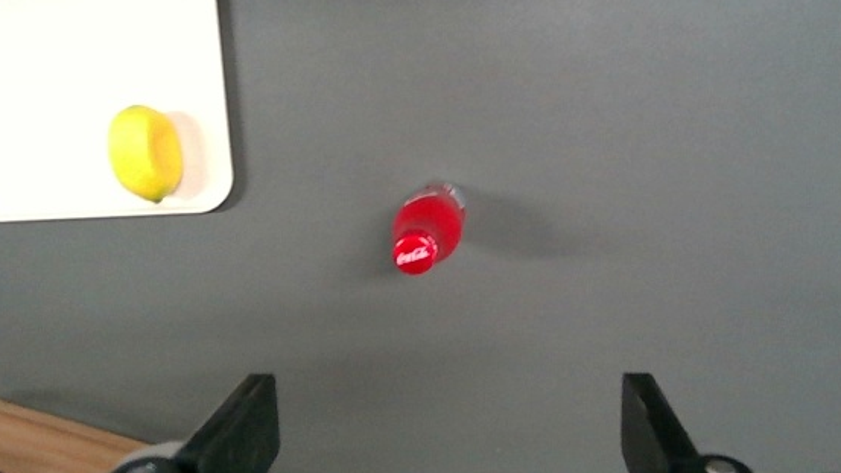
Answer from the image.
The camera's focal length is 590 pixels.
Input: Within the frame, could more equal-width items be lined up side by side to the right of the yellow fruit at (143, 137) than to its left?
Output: Yes.
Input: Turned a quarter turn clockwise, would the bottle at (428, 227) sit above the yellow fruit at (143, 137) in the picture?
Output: No.
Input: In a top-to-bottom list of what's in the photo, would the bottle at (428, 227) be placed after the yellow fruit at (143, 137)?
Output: Yes.
